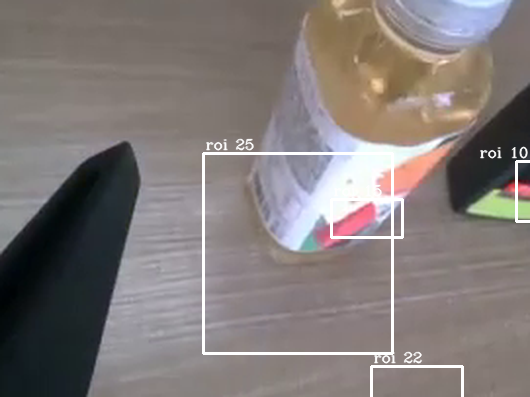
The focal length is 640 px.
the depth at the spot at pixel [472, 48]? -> 0.201 m.
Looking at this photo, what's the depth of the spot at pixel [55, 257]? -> 0.093 m.
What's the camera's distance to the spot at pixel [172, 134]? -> 0.343 m.
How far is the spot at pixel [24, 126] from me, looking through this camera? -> 0.328 m.
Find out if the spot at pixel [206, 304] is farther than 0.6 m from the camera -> No.
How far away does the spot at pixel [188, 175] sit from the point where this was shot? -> 0.337 m.
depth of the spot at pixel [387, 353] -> 0.324 m.
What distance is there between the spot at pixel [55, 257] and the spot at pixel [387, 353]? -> 0.259 m.
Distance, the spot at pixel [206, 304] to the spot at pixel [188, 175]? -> 0.069 m.
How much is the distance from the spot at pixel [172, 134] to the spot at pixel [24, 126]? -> 0.072 m.
